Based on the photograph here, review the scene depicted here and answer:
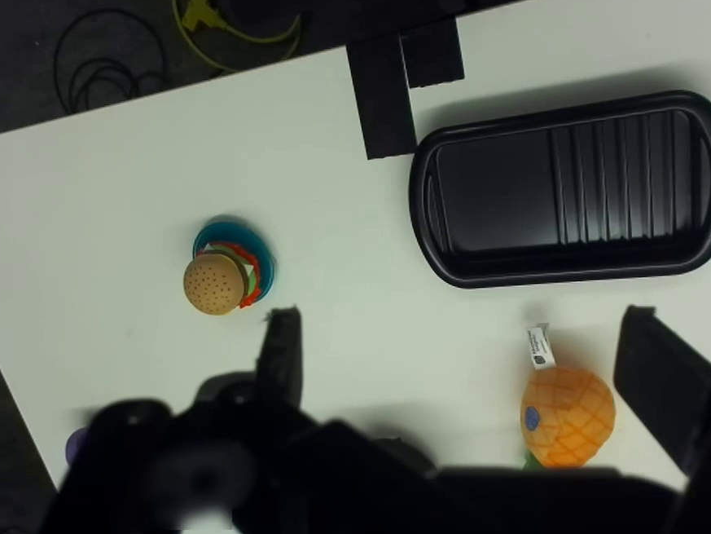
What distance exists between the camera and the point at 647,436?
0.608m

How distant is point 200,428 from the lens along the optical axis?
0.113m

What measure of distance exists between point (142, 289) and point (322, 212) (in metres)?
0.270

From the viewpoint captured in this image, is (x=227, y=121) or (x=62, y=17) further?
(x=62, y=17)

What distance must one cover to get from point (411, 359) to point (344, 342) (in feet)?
0.257

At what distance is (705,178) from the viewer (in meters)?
0.482

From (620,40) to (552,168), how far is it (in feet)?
0.365

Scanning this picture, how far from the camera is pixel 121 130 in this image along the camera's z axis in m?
0.652

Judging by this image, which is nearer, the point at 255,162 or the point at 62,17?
the point at 255,162

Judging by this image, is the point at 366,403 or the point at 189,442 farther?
the point at 366,403

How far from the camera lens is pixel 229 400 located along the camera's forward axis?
4.48 inches

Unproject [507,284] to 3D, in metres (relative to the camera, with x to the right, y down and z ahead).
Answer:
(0.142, 0.016, 0.563)

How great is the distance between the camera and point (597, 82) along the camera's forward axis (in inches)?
19.51

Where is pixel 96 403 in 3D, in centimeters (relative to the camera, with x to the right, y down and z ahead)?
(-36.7, 19.3, 84.1)

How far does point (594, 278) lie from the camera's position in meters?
0.535

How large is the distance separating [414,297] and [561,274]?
152mm

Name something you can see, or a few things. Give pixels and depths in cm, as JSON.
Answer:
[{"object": "pineapple", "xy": [568, 416], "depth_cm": 53.3}]

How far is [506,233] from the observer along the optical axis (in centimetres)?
55.9
